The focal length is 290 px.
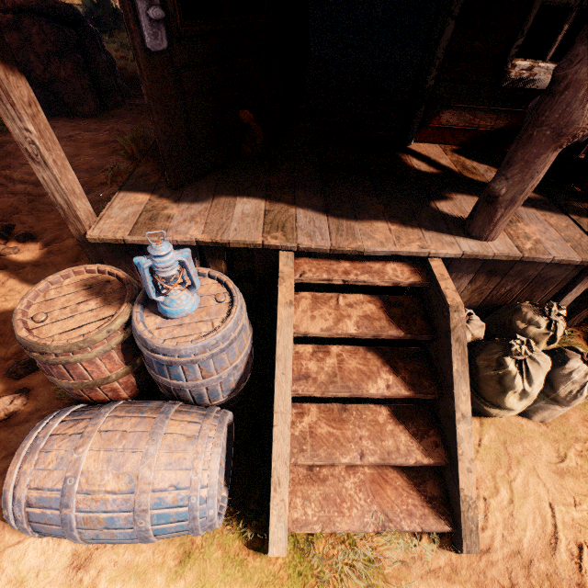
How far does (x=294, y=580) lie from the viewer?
1669 mm

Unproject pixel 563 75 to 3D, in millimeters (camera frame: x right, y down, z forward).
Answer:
(1430, -1157, 1559)

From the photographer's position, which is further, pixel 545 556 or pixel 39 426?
pixel 545 556

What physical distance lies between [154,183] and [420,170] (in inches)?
102

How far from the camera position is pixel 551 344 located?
2.49 m

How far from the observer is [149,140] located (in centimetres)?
479

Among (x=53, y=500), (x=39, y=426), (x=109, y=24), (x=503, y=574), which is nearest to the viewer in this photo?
(x=53, y=500)

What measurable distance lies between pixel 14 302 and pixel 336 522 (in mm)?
3235

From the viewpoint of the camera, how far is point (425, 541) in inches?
72.1

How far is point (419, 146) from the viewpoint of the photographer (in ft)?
11.3

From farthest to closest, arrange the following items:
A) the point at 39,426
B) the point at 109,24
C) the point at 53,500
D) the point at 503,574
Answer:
the point at 109,24 → the point at 503,574 → the point at 39,426 → the point at 53,500

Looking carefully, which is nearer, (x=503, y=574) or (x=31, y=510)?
(x=31, y=510)

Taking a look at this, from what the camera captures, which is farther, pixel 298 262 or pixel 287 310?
pixel 298 262

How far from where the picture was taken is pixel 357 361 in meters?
2.14

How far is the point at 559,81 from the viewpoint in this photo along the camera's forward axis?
158 centimetres

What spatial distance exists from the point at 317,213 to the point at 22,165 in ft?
15.3

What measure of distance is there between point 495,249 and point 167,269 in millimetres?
2341

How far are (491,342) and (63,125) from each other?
709 centimetres

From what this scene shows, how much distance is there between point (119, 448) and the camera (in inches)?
58.6

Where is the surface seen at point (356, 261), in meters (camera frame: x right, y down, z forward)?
(0.49, -0.26, 2.31)

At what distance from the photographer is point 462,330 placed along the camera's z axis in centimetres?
195

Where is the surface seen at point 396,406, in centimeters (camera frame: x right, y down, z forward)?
(74, 81, 211)

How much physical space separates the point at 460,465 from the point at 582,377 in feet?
4.20
